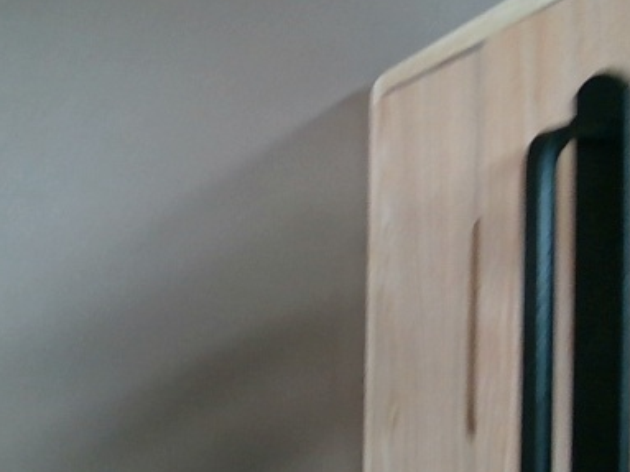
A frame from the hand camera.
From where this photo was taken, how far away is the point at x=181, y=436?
Around 44.0 centimetres
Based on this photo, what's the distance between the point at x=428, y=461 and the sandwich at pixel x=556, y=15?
Can't see any sandwich
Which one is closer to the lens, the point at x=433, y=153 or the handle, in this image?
The handle
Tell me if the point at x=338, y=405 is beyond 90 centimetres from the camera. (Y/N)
N
